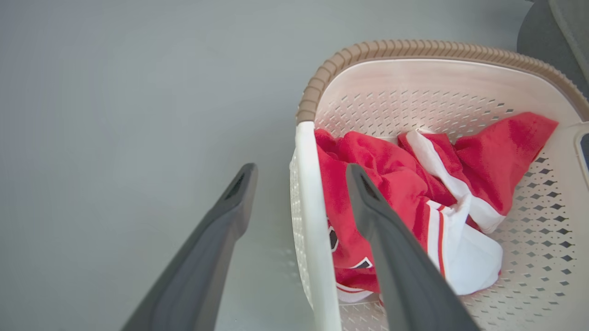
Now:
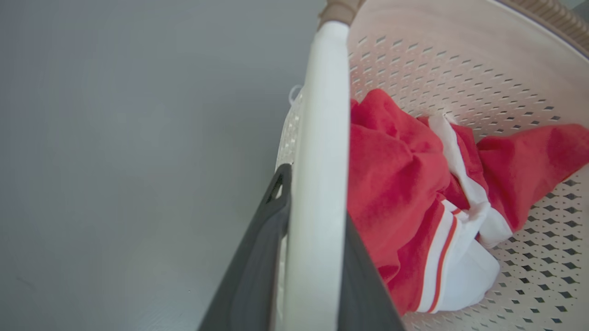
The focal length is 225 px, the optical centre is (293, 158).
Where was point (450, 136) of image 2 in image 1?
[426, 146]
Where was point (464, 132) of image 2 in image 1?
[439, 139]
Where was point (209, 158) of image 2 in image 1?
hidden
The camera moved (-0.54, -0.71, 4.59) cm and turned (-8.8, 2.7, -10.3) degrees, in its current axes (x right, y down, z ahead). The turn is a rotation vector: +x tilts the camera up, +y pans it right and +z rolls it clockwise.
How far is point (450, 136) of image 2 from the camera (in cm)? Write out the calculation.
Same point in image 1: (426, 146)
Lens distortion: small
Without the rotation = (426, 146) rotated by (8.8, -2.7, 10.3) degrees = (417, 135)
Shift in x = 417 − 450 = -33 px
Pixels from centre = 417 − 293 = 124 px
Depth = (focal length × move right − pixels from centre × move ahead) / shift = (225 × (-0.54) − 124 × 4.59) / (-33) = (-121.5 − 569.16) / (-33) = -690.66 / (-33) = 20.9 cm
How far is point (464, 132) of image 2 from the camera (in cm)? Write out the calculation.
Same point in image 1: (439, 139)
Lens distortion: small
Without the rotation = (439, 139) rotated by (8.8, -2.7, 10.3) degrees = (431, 130)
Shift in x = 431 − 464 = -33 px
Pixels from centre = 431 − 293 = 138 px
Depth = (focal length × move right − pixels from centre × move ahead) / shift = (225 × (-0.54) − 138 × 4.59) / (-33) = (-121.5 − 633.42) / (-33) = -754.92 / (-33) = 22.9 cm
